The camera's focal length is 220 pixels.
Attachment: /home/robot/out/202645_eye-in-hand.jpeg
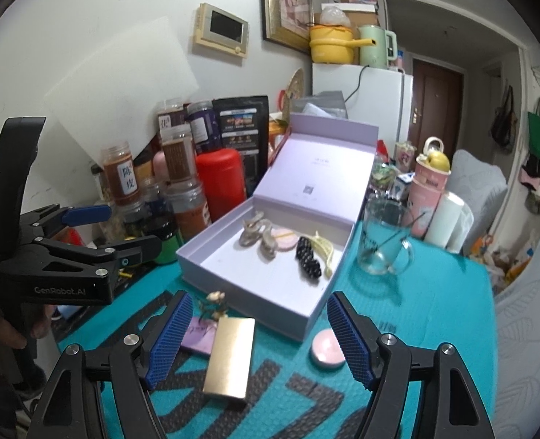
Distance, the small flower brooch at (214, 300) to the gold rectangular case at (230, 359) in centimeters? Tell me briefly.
My estimate is 8.2 cm.
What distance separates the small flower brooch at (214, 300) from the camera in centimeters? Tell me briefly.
26.4 cm, roughly.
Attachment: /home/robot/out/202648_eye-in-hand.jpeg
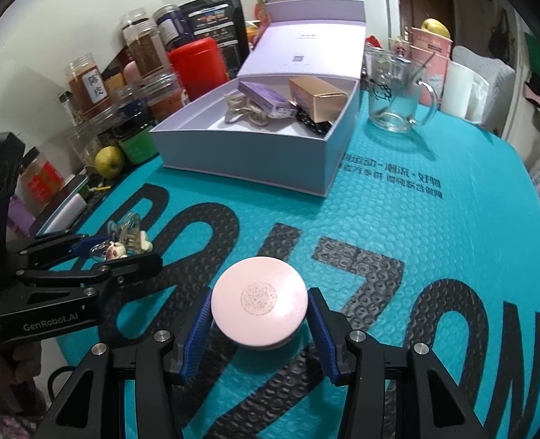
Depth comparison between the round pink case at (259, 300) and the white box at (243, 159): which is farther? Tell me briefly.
The white box sits farther back.
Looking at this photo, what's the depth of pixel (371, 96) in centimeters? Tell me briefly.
About 26.0 cm.
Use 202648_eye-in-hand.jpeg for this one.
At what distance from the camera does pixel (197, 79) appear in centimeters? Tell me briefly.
33.1 cm from the camera.
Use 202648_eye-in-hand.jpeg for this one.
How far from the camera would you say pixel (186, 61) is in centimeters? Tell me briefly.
30.1 cm or so.
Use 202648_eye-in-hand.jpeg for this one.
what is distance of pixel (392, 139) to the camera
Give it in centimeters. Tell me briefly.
Estimated at 25.8 cm.
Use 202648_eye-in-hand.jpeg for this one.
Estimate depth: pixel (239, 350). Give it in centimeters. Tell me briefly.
Somewhere near 12.3 cm.
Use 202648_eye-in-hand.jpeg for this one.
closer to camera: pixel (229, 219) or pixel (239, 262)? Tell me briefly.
It looks like pixel (239, 262) is nearer.
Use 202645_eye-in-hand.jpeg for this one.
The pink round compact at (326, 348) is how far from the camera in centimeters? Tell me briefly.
Close to 22.6 cm.
